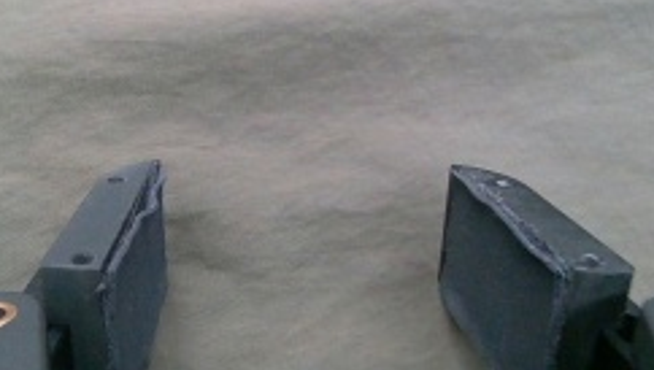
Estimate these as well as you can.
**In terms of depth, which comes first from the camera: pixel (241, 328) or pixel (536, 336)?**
Pixel (536, 336) sits closer.

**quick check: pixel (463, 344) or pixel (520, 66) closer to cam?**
I'd say pixel (463, 344).

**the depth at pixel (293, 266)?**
Pixel (293, 266) sits about 11.9 centimeters away.

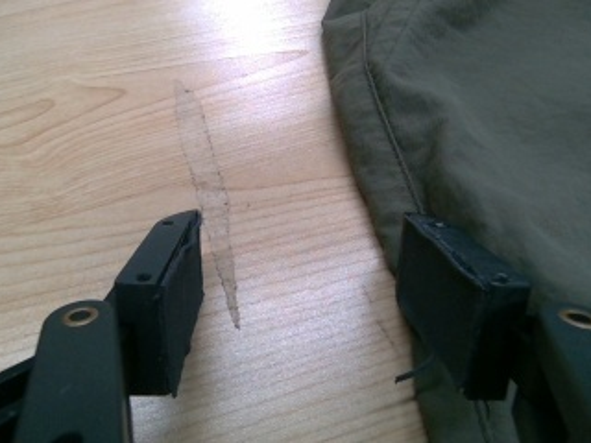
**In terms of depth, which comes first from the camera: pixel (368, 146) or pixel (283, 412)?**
Pixel (283, 412) sits closer.

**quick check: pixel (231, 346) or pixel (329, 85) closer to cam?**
I'd say pixel (231, 346).

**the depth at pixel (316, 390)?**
Pixel (316, 390) sits about 9.9 centimeters away.

